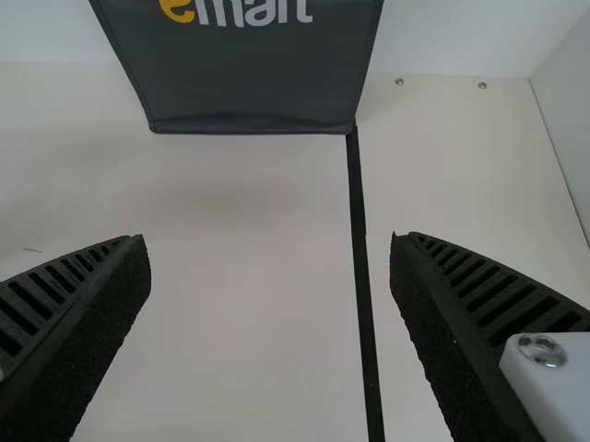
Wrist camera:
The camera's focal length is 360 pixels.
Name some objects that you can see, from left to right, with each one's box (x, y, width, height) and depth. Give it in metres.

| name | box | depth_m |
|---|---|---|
| dark gray emart bag | [90, 0, 293, 134] | 0.414 |
| black strap | [346, 124, 39, 318] | 0.421 |
| metal screw | [518, 334, 49, 34] | 0.061 |

